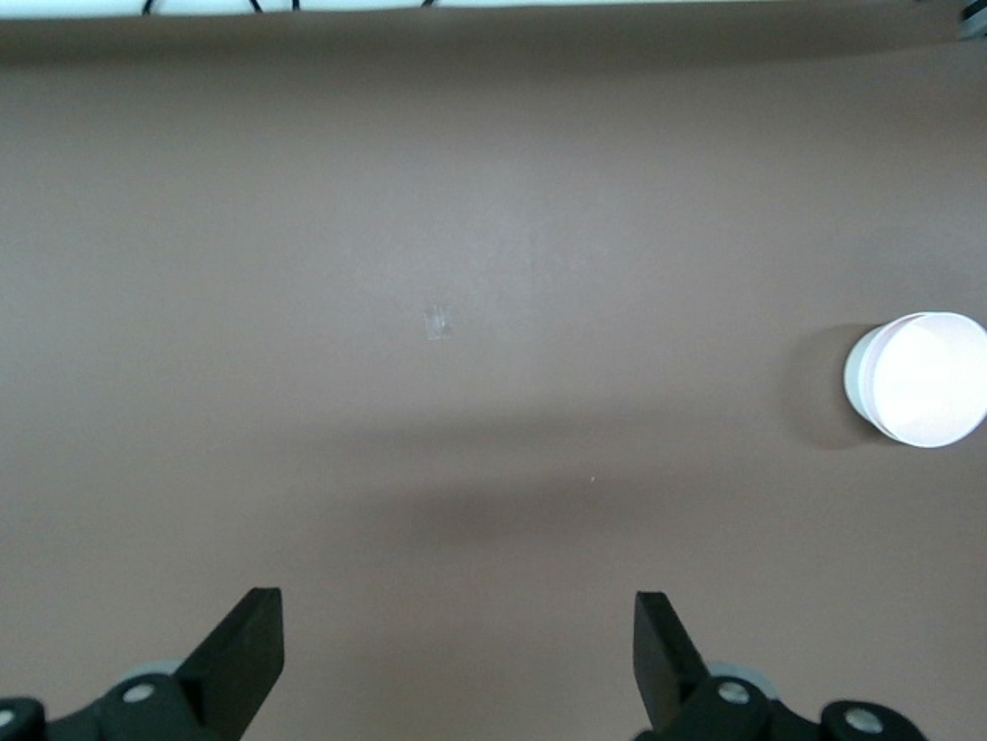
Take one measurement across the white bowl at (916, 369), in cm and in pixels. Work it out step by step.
Real span ≈ 11.8 cm
Edges: (915, 314), (915, 445)
Apparent span = 445 - 314 = 131 px
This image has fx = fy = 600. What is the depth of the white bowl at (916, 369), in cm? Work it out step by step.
Depth = focal length · real span / apparent span = 600 · 11.8 / 131 = 54.0 cm
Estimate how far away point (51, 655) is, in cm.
57.9
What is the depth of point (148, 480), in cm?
56.5
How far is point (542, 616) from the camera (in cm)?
58.2
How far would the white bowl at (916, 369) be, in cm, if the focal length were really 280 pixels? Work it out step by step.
Depth = focal length · real span / apparent span = 280 · 11.8 / 131 = 25.2 cm
